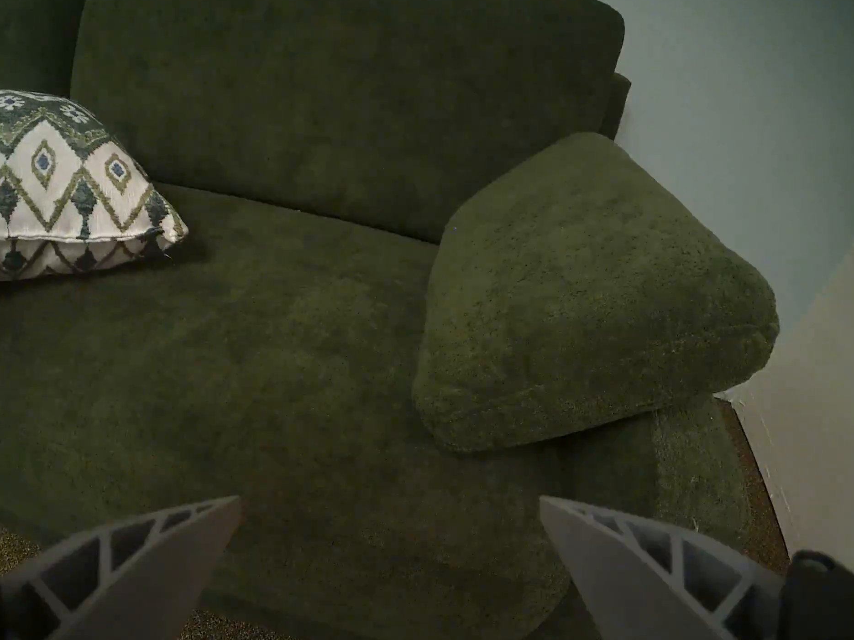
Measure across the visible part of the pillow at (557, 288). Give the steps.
Real size ~ 25.0 cm
Edges: (425, 327), (719, 241)
Apparent size = sqrt((719 - 425)**2 + (327 - 241)**2) = 306 px
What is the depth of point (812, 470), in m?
1.028
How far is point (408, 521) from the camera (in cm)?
38.9
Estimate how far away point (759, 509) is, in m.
1.132
